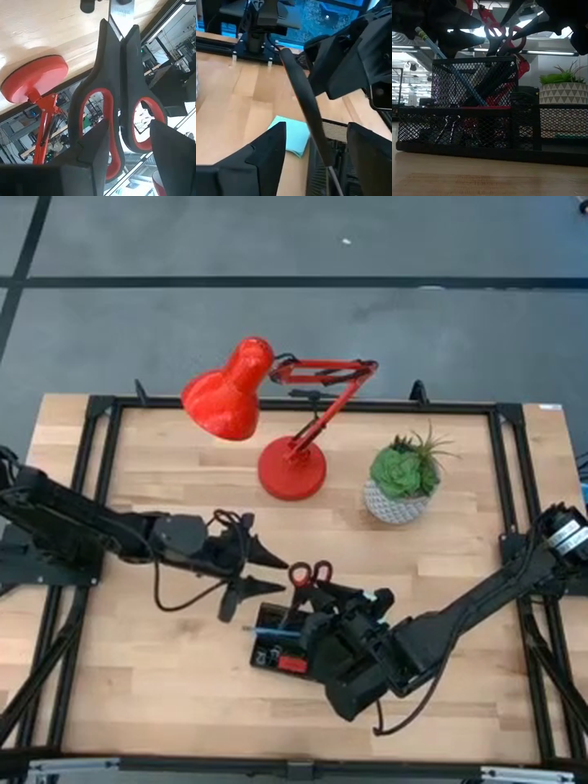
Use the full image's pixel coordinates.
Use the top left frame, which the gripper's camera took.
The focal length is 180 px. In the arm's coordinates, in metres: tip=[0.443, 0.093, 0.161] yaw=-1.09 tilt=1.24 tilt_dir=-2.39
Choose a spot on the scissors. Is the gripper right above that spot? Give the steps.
Scissors: at (113, 93)
Going straight down, the gripper lands at: (127, 127)
Offset right in the image ≈ 0.007 m, after correcting for the viewing angle (in raw pixels, the point is left of the landing spot)
Offset up in the image ≈ -0.002 m
Image right, in the arm's axes = (cos(yaw), sin(yaw)) = (cos(-1.09), sin(-1.09)) = (0.462, -0.887)
Image up, in the arm's axes = (-sin(yaw), cos(yaw)) = (0.887, 0.462)
Move = offset right × image right + offset up × image up = 0.007 × (0.462, -0.887) + (-0.002) × (0.887, 0.462) = (0.001, -0.007) m
Target = tip + move = (0.443, 0.093) + (0.001, -0.007) = (0.444, 0.086) m
Distance to move = √(0.001² + (-0.007)²) = 0.007 m
Lined up (within 0.02 m)? 0.007 < 0.02, so yes
